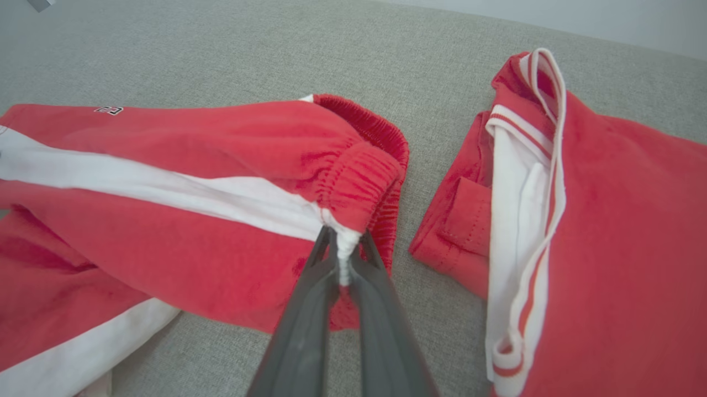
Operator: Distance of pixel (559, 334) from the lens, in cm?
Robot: 9.2
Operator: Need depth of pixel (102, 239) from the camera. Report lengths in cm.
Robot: 11.7
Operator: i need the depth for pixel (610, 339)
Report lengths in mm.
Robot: 90
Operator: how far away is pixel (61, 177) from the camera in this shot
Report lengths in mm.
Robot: 130
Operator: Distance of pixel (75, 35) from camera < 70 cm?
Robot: Yes
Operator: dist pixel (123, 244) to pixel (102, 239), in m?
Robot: 0.012
